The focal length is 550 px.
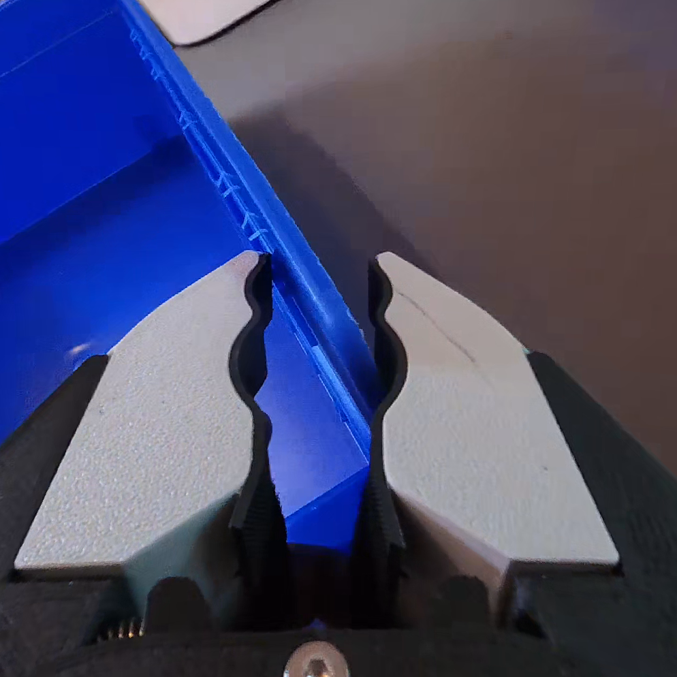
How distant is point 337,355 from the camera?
0.373 ft

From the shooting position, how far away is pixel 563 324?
0.627ft

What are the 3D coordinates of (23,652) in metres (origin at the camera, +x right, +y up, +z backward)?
(-0.032, -0.031, -0.056)

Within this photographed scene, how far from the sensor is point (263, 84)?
13.03 inches

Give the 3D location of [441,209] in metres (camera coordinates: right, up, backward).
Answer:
(0.044, 0.057, -0.234)

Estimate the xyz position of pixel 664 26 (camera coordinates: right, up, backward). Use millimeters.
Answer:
(152, 146, -250)

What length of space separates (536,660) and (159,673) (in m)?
0.034

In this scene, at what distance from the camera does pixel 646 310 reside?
185mm

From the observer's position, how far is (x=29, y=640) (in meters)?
0.057

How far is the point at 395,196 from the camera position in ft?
0.809

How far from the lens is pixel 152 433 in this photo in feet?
0.260

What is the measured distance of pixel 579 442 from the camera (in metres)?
0.080

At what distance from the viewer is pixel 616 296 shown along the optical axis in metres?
0.190
